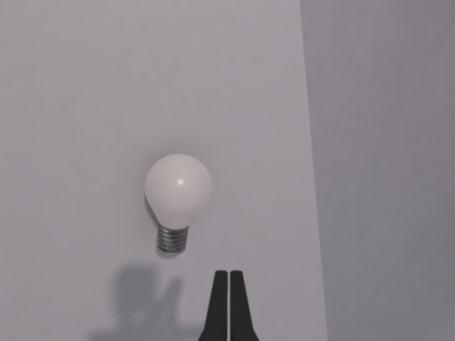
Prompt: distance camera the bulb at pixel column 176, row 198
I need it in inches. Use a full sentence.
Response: From where the picture was taken, the bulb at pixel column 176, row 198 is about 7.7 in away.

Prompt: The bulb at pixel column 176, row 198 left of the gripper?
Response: Yep

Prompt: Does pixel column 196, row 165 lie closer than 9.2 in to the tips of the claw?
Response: Yep

